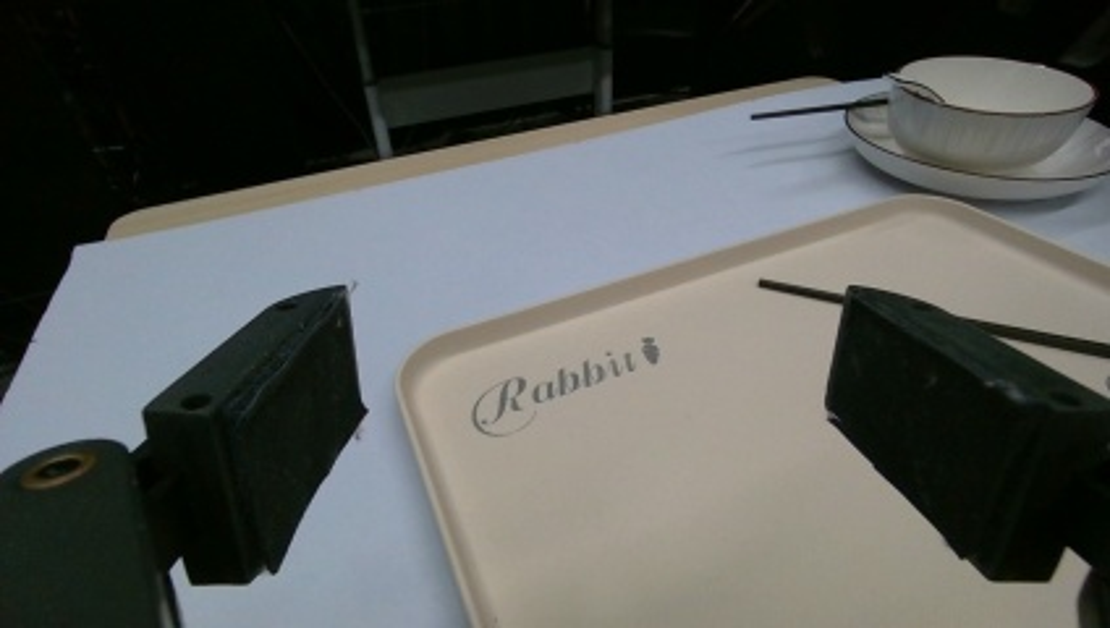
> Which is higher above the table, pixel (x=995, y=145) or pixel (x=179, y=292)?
pixel (x=995, y=145)
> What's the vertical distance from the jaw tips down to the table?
approx. 0.127 m
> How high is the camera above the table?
approx. 0.198 m
